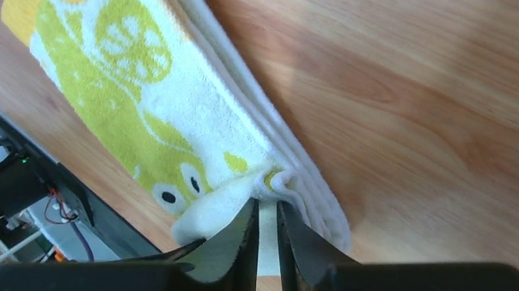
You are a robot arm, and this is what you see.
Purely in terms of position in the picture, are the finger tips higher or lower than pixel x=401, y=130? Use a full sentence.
In the picture, the finger tips appear lower than pixel x=401, y=130.
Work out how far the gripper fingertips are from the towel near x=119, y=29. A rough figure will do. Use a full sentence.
The gap between the jaw tips and the towel near x=119, y=29 is about 0.10 m.
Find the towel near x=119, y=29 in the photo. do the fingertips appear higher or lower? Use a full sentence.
In the photo, the fingertips appear lower than the towel near x=119, y=29.
